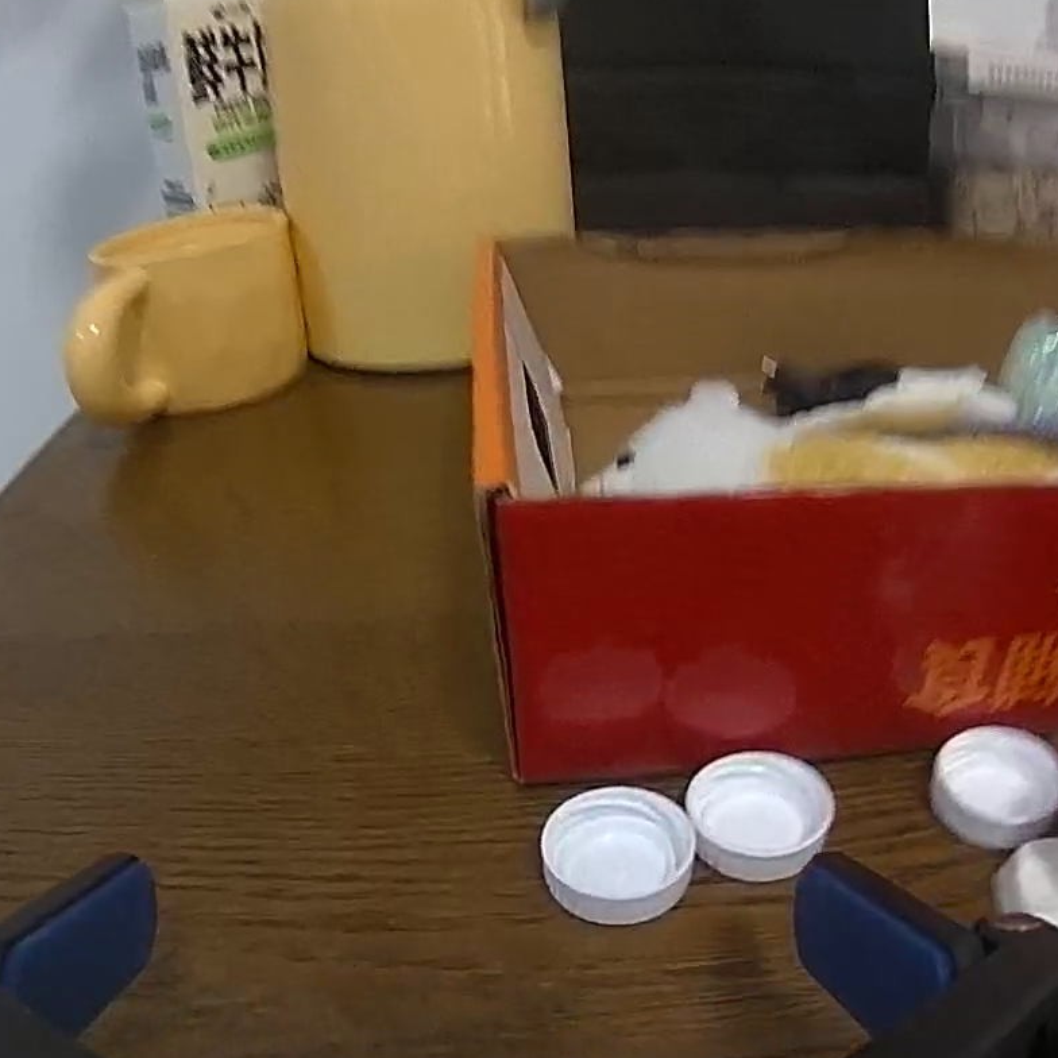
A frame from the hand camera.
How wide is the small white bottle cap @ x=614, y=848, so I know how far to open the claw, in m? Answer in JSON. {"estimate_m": 0.03}
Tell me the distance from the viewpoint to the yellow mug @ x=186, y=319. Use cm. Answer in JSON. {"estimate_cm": 42}
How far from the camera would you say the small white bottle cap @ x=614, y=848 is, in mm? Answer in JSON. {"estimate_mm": 195}
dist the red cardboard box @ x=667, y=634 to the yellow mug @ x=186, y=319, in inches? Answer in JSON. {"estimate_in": 12}
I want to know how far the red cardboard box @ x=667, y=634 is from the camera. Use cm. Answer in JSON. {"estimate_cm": 19}
